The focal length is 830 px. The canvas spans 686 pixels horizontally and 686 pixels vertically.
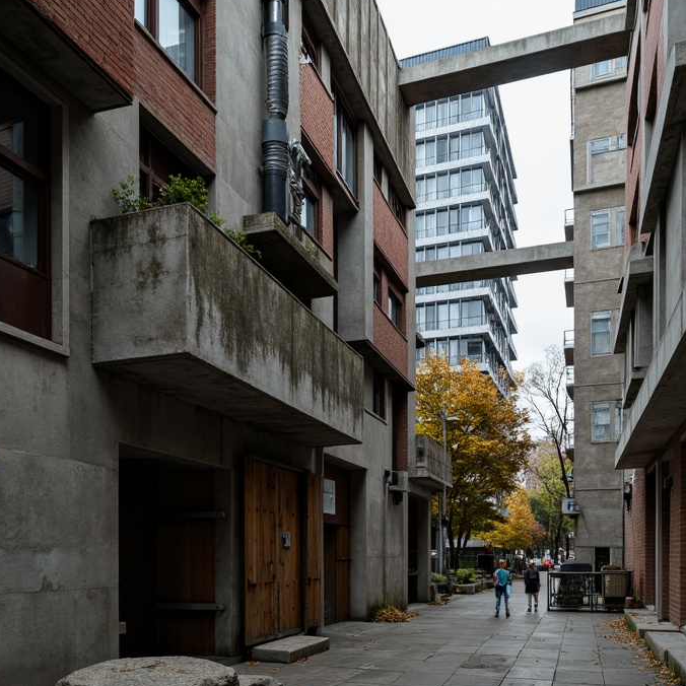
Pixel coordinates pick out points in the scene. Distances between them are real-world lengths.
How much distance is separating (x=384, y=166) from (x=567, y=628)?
1331cm

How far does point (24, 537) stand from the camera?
818 cm

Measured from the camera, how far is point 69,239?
920 cm

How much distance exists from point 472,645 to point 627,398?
813 centimetres

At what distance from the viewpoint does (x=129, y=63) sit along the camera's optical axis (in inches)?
374

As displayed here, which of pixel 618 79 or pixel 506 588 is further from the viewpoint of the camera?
pixel 618 79

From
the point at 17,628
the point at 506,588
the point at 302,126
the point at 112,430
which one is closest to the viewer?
the point at 17,628

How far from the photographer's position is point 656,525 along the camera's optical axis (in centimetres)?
2000

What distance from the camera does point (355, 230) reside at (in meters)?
20.9

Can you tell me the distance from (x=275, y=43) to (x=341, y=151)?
5744 mm

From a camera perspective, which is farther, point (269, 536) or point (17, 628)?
point (269, 536)

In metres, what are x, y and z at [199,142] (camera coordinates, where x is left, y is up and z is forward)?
(2.09, 2.94, 12.29)

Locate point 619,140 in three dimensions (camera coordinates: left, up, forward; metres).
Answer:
(-11.79, 8.64, 34.36)

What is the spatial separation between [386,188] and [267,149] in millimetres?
10179

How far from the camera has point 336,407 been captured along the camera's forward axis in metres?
15.0

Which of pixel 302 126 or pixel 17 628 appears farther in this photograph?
pixel 302 126

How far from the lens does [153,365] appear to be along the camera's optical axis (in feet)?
31.7

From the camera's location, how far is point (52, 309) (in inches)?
355

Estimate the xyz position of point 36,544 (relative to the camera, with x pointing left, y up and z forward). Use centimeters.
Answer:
(293, -192, 833)

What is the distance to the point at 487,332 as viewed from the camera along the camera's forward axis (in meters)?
78.4

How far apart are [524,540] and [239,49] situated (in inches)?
2446

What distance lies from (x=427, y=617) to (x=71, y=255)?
53.0ft

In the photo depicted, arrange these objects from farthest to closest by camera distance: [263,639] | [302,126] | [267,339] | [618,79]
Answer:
[618,79] > [302,126] > [263,639] > [267,339]
